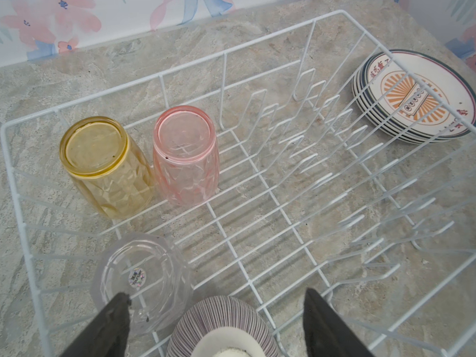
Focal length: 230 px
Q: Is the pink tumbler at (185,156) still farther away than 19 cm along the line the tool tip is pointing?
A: No
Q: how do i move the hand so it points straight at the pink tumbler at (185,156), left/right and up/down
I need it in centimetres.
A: I'd say 2.2 cm left and 0.0 cm up.
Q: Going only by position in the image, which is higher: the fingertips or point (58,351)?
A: In the image, the fingertips appear higher than point (58,351).
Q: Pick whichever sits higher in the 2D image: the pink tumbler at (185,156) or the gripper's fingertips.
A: In the 2D image, the pink tumbler at (185,156) appears higher than the gripper's fingertips.
